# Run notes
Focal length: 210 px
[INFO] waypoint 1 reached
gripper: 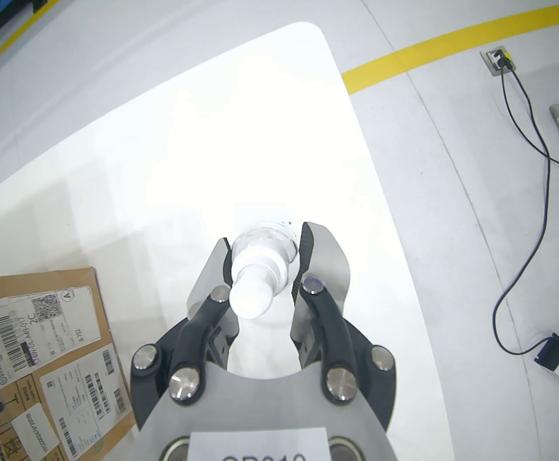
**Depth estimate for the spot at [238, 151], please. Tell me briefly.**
Maybe 0.263m.

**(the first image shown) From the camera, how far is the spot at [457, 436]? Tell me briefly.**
0.673m from the camera.

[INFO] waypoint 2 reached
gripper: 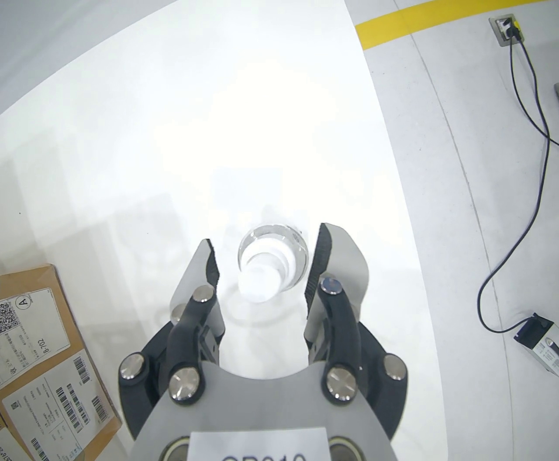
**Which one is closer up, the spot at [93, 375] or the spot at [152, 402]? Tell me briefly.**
Looks like the spot at [152, 402].

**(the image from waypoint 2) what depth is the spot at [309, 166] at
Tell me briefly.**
The depth is 0.197m.

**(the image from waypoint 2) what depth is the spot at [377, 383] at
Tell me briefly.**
About 0.064m from the camera.

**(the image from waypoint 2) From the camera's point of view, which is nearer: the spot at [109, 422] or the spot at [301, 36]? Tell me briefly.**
The spot at [301, 36] sits closer.

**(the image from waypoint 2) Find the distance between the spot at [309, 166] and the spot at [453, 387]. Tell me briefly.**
My estimate is 1.094m.

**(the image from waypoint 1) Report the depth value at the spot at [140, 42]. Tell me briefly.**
About 1.063m from the camera.

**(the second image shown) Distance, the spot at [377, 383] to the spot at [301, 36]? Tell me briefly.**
~0.259m

